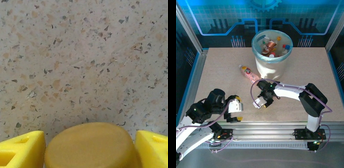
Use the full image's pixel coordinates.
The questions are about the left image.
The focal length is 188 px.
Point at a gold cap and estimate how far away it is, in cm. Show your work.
Location: (88, 157)
Opposite edges: (45, 152), (136, 152)
Apparent size = 136 - 45 = 91 px
True size ~ 3.7 cm
Distance = focal length * true size / apparent size = 188 * 3.7 / 91 = 7.6 cm
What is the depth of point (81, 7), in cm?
9.4
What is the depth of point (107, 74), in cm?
10.4
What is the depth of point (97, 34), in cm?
9.8
